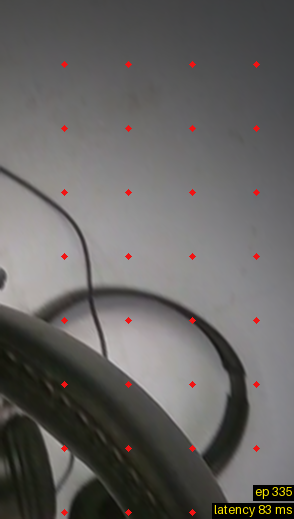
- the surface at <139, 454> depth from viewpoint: 3.8 inches
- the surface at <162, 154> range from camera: 16.1 inches
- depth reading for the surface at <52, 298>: 15.8 inches
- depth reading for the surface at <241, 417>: 16.9 inches
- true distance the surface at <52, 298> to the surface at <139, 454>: 12.2 inches
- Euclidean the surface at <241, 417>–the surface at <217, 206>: 5.4 inches
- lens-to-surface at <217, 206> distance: 16.8 inches
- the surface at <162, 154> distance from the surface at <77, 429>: 12.8 inches
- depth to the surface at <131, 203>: 16.1 inches
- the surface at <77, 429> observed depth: 3.9 inches
